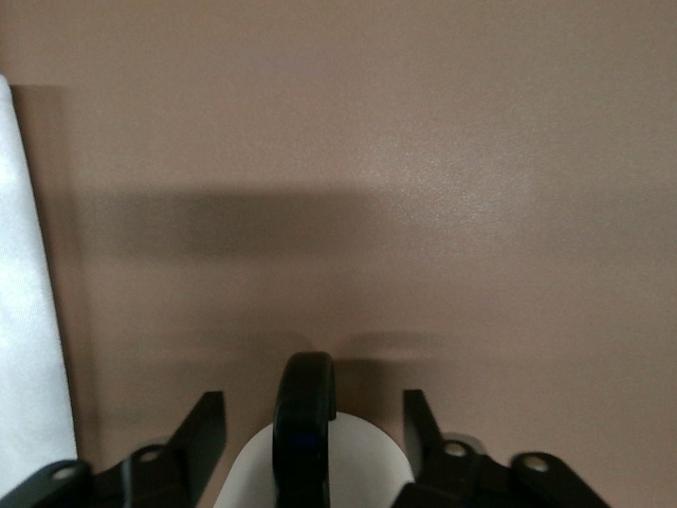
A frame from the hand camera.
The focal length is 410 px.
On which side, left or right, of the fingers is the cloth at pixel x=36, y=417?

left

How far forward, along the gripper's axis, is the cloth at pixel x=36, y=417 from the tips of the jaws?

~2.3 cm

